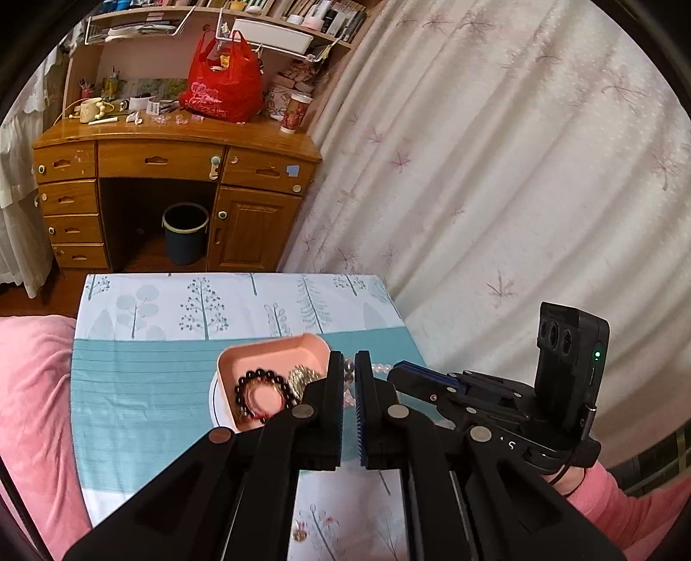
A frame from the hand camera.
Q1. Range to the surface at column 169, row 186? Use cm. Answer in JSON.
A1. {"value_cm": 104.1}

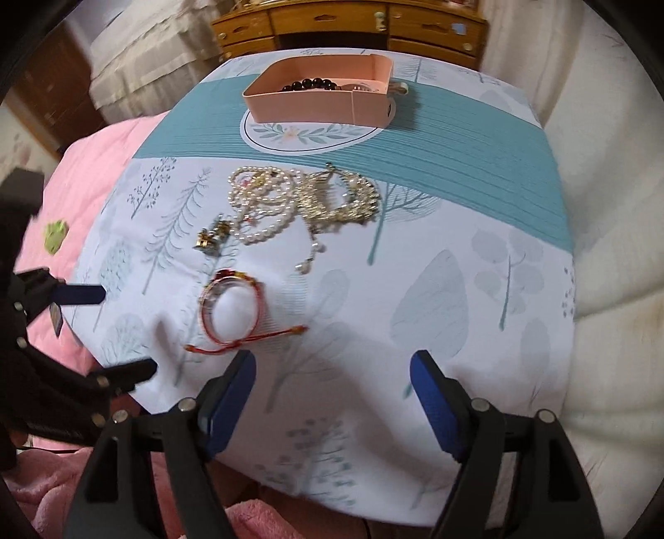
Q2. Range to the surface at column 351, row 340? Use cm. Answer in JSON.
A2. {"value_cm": 18.0}

